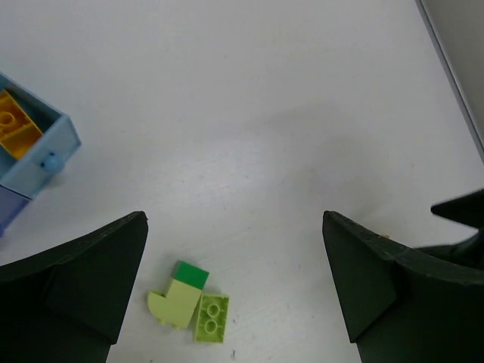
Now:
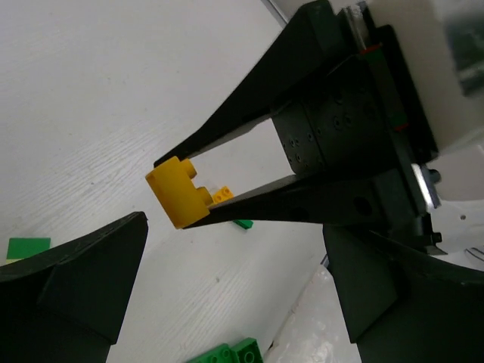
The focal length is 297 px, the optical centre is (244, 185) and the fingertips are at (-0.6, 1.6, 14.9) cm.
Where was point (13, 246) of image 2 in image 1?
[180, 268]
